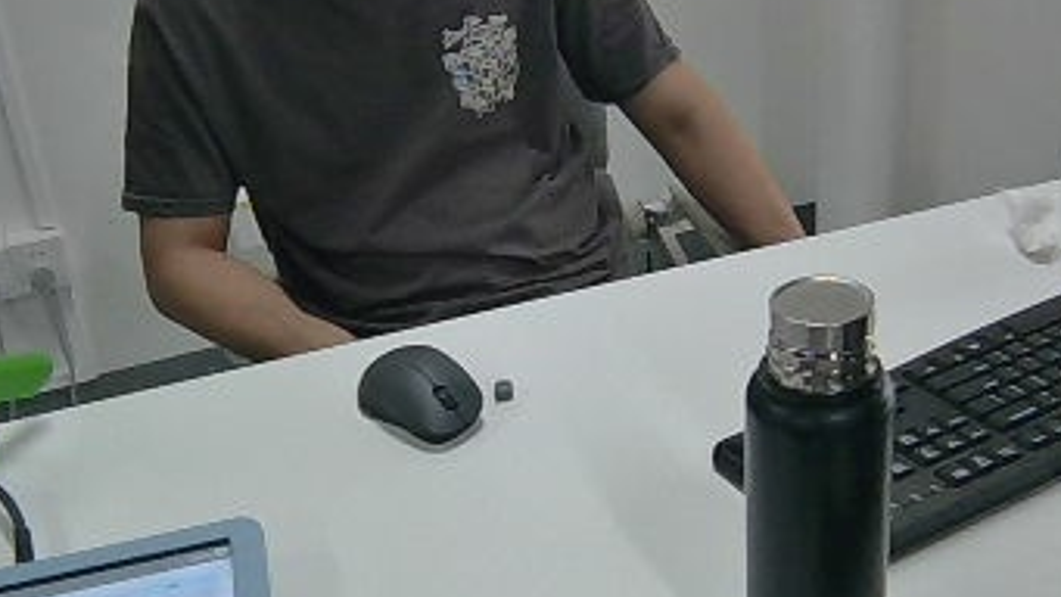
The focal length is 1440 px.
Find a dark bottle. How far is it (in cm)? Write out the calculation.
Location: (822, 402)
Edges: (745, 491), (888, 491)
Size in pixels = 888 - 745 = 143 px
Physical size ≈ 6.8 cm
Distance from the camera = focal length × physical size / size in pixels = 1440 × 6.8 / 143 = 68.5 cm
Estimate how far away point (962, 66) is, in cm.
209.5
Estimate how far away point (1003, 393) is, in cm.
94.8
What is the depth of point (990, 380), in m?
0.961
